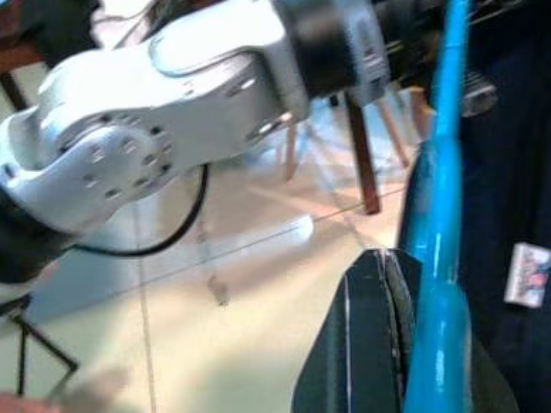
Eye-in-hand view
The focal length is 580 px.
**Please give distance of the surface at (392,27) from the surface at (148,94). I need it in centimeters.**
9.7

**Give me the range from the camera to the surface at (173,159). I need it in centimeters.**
23.8

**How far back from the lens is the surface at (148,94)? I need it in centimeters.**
22.0

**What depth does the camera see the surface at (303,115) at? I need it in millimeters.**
242

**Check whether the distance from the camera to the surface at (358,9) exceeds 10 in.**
No.

